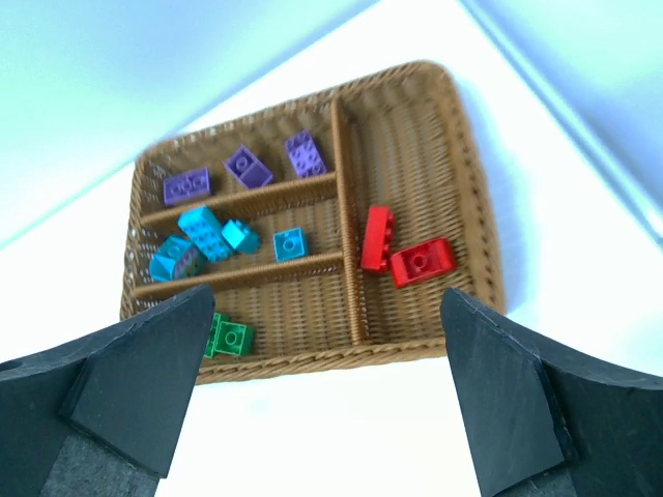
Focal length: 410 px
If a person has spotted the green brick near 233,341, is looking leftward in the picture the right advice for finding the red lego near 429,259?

no

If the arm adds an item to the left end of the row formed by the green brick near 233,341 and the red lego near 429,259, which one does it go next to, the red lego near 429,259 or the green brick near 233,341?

the green brick

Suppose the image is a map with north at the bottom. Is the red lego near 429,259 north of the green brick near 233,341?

no

